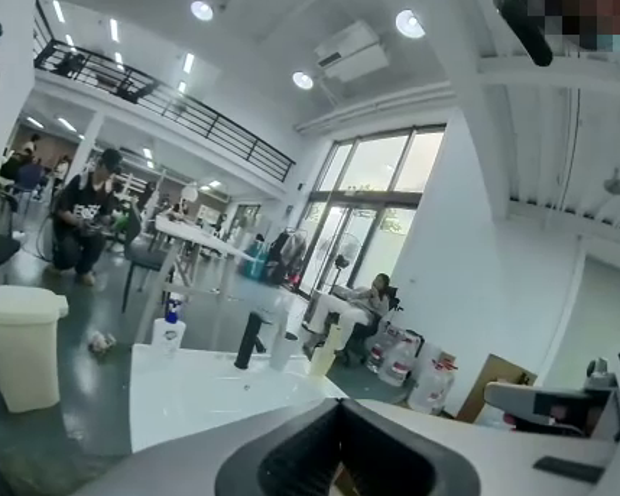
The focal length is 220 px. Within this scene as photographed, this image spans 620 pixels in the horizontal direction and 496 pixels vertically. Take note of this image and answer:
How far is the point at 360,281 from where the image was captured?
12.673 feet

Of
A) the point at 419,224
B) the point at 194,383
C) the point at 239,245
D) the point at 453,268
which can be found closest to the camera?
the point at 194,383

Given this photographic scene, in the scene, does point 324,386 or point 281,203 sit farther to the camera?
point 281,203

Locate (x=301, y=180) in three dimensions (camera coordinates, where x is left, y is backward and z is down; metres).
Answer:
(0.243, -5.933, -1.827)

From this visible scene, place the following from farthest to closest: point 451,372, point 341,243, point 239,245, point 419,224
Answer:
1. point 239,245
2. point 341,243
3. point 419,224
4. point 451,372

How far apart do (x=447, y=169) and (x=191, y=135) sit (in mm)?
5242

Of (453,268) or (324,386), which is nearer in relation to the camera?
(324,386)

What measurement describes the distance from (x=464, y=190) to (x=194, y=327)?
3660 millimetres

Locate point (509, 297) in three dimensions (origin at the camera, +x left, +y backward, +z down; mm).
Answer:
(-2278, -1878, 464)

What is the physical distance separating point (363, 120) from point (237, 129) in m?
3.127

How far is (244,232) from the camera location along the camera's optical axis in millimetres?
6074

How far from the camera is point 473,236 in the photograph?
7.999ft

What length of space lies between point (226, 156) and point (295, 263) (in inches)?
124.02

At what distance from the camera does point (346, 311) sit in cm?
209.5

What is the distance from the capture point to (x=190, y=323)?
5.426ft

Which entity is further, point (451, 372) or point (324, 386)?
point (451, 372)

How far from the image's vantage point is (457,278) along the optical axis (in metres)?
2.407

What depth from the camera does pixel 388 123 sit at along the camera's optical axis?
14.631ft

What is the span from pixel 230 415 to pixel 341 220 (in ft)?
14.809

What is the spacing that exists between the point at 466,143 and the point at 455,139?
0.714 ft

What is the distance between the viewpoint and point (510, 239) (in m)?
2.071

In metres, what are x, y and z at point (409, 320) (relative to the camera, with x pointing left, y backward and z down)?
(-1.345, -2.641, 0.947)

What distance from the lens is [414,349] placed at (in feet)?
6.254
